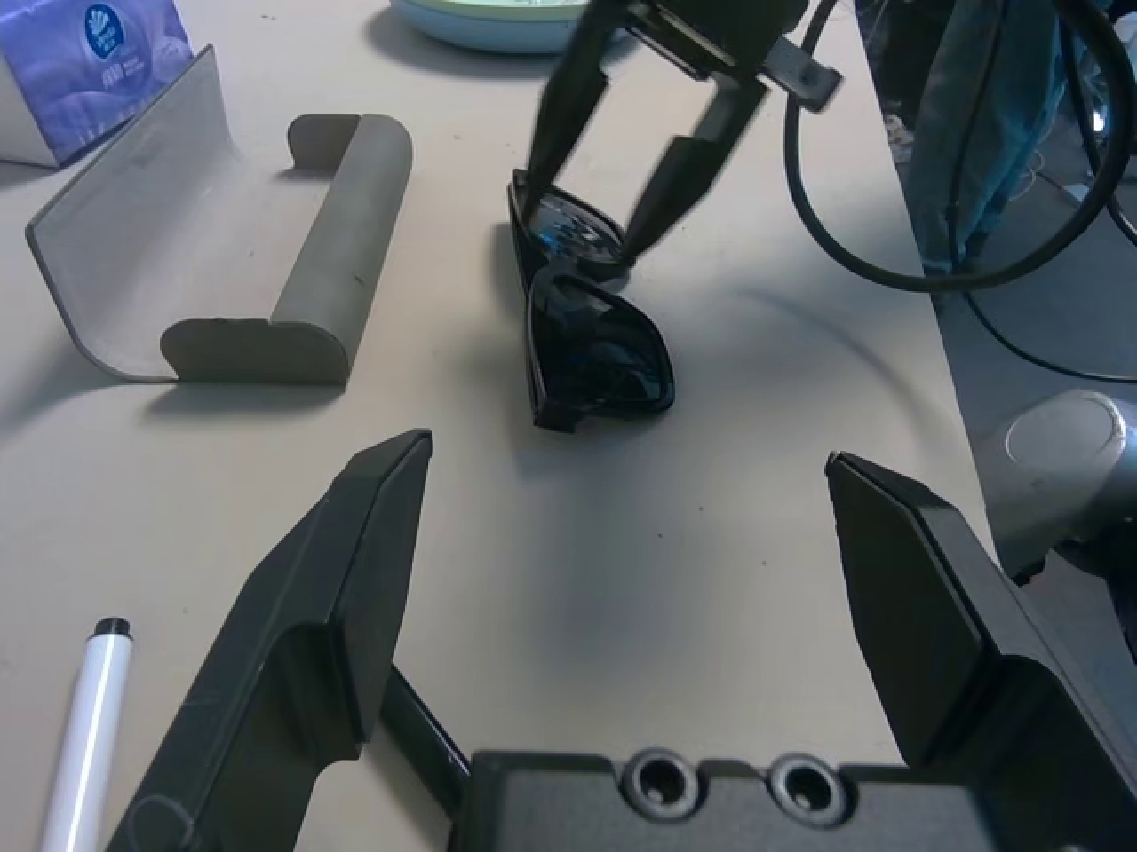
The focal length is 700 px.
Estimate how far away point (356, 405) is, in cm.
24.2
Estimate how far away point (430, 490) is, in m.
0.218
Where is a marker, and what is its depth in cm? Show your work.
Position in the image: (96, 705)
Edges: (66, 731), (113, 741)
Span in pixels = √((113 − 66)² + (741 − 731)²) = 48 px
Actual span ≈ 1.1 cm
Distance from the camera = focal length × actual span ÷ span in pixels = 700 × 1.1 ÷ 48 = 16.0 cm
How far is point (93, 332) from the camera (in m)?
0.239
